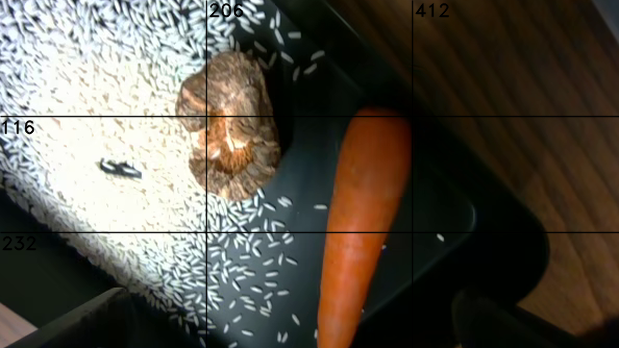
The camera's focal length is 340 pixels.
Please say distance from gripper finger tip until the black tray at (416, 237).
Approx. 0.106 meters.

